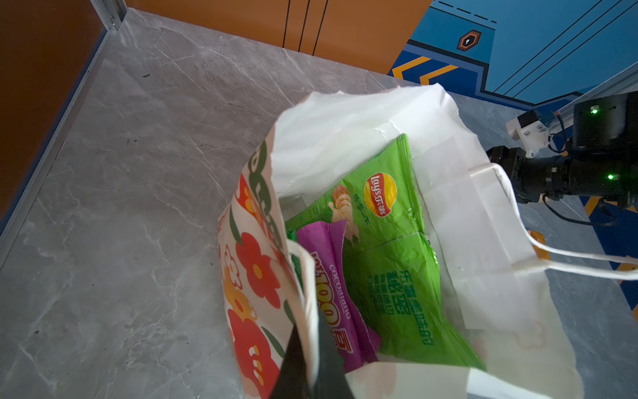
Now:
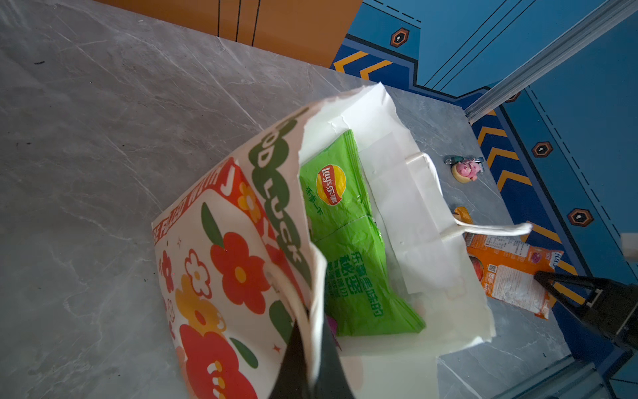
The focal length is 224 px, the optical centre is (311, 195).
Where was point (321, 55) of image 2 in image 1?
[380, 62]
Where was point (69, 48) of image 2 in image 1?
[167, 63]
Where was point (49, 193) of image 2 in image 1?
[146, 181]
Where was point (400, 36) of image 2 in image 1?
[469, 39]
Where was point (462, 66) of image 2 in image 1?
[545, 69]
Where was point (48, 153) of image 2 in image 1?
[147, 149]
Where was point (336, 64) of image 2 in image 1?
[395, 70]
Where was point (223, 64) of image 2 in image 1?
[286, 73]
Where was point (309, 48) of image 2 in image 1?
[368, 55]
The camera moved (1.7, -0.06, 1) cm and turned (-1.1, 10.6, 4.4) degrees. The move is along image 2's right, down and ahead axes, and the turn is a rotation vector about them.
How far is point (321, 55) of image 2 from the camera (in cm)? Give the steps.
Same point in image 1: (380, 62)
Lens distortion: small, but non-square pixels can throw off triangulation
Depth by eye: about 56.5 cm
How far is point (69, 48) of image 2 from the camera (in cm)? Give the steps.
Same point in image 1: (167, 63)
Lens distortion: small, but non-square pixels can throw off triangulation
Depth by eye: about 34.6 cm
